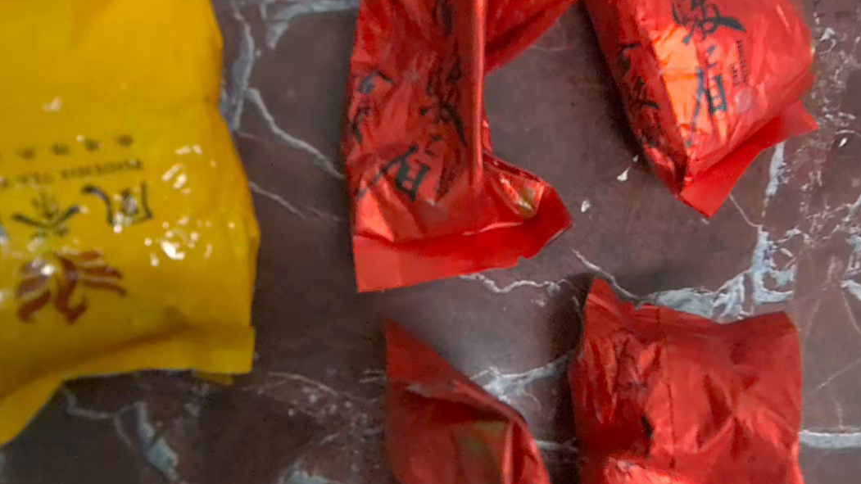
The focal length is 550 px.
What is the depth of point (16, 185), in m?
0.087
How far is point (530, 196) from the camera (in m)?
0.134
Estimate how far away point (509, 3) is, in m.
0.109
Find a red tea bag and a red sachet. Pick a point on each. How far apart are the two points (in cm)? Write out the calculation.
Red tea bag: pixel (683, 384), depth ≈ 12.6 cm
Red sachet: pixel (705, 39), depth ≈ 13.8 cm
Difference in the image plane ≈ 7.9 cm
Depth difference = 13.8 − 12.6 = 1.2 cm
Distance = √(difference in the image plane² + depth difference²) = √(7.9² + 1.2²) = 8.0 cm
